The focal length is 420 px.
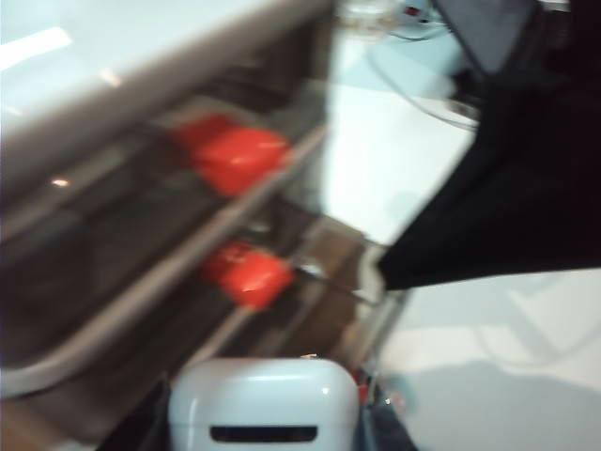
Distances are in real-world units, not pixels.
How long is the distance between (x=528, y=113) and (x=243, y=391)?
0.417 feet

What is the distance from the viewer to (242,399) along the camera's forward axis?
0.080 m

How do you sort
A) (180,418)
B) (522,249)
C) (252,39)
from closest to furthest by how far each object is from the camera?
(180,418) → (252,39) → (522,249)

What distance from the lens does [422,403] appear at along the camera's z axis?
27.8 cm

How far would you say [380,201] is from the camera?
408mm

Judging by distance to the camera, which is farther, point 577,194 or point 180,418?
point 577,194

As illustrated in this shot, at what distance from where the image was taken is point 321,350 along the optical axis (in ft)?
0.683

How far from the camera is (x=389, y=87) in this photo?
1.826ft

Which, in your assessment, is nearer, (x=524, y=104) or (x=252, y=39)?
(x=252, y=39)

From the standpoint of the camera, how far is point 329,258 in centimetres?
24.4

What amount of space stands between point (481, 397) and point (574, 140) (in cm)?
20.9

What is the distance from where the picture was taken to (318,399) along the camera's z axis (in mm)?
80

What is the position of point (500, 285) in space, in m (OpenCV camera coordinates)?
(0.152, 0.046, 0.340)

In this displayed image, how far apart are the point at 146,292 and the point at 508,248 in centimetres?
11.2

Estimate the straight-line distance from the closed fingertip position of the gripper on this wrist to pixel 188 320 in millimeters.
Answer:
54

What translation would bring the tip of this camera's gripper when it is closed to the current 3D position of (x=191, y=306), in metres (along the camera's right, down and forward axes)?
(-0.029, -0.012, 0.044)

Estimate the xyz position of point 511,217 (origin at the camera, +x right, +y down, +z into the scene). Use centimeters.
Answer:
(6.4, -0.3, 13.5)

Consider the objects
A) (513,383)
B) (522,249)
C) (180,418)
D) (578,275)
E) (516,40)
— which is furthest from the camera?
(516,40)

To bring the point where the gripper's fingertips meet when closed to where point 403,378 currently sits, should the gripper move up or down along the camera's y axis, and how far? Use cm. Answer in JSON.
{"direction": "down", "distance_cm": 6.5}

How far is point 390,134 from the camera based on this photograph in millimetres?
484

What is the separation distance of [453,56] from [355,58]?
0.139 meters

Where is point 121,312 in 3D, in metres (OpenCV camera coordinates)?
(-0.049, 0.022, 0.111)

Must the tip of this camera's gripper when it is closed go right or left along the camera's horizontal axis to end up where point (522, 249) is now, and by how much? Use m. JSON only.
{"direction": "right", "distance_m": 0.079}

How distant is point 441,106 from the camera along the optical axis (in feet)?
1.714

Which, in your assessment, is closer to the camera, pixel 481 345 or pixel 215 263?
pixel 215 263

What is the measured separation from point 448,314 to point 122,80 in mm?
293
